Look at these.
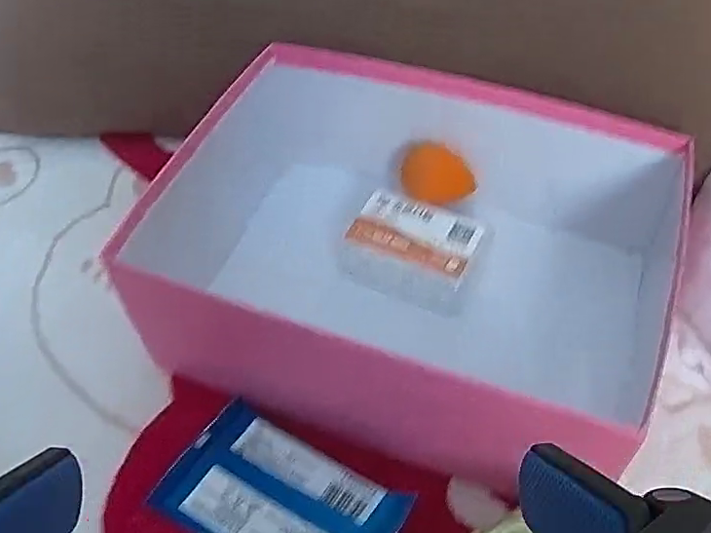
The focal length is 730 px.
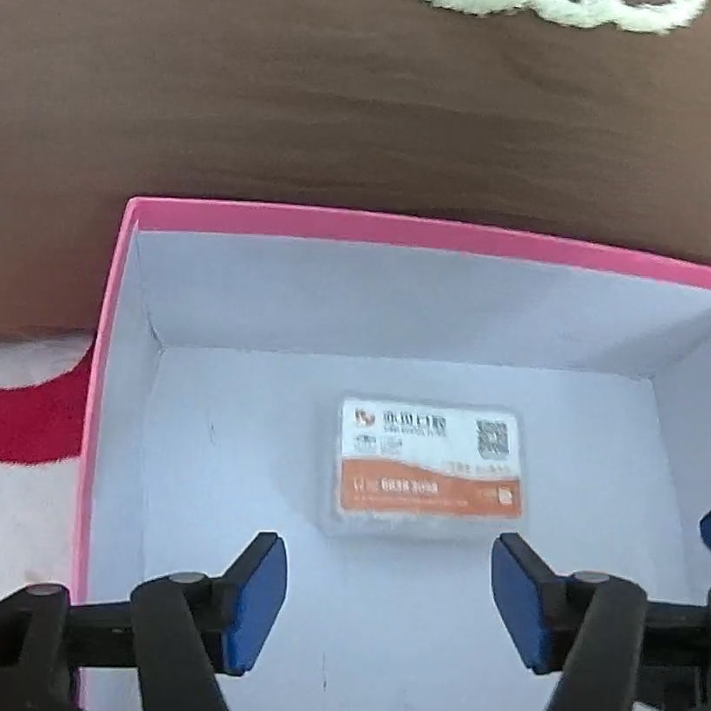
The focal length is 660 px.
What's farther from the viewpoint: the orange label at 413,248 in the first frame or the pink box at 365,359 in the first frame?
the orange label

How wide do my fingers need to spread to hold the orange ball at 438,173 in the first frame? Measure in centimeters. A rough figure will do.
roughly 5 centimetres

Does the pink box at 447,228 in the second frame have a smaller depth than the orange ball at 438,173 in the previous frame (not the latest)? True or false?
true

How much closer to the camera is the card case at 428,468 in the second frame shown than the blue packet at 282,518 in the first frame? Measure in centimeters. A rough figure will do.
10 centimetres

